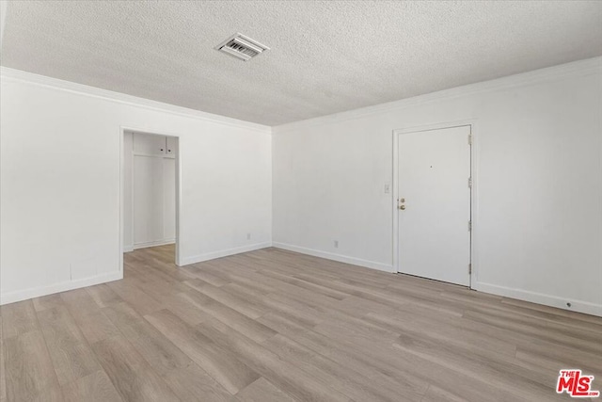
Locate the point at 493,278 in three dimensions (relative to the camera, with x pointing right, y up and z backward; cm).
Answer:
(246, -99, -342)

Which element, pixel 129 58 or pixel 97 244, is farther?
pixel 97 244

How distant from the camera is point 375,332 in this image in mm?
2496

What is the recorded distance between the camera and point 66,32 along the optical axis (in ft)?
7.68

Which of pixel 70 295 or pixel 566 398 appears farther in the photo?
pixel 70 295

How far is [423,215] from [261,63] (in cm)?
305

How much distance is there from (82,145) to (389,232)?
462 cm

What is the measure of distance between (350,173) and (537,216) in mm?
2618

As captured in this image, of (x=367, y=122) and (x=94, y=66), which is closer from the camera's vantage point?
(x=94, y=66)

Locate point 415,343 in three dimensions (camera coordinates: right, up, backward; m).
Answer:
(0.99, -1.24, -2.33)

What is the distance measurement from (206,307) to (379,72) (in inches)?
133

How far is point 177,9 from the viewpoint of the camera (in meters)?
2.05

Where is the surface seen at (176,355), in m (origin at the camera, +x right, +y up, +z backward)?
(-1.00, -1.24, -2.15)

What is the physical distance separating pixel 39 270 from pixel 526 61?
20.1 ft

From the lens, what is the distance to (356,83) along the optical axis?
3486 millimetres

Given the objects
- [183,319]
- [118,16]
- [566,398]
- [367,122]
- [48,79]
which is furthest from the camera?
[367,122]

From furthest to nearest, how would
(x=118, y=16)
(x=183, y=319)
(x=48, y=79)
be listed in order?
(x=48, y=79)
(x=183, y=319)
(x=118, y=16)

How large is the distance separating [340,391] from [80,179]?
400 centimetres

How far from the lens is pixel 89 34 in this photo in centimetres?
236

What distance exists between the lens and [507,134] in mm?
3314

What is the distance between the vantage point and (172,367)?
2006 millimetres

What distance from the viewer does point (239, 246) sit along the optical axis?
5.56 metres

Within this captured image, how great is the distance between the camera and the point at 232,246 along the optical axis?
545 centimetres
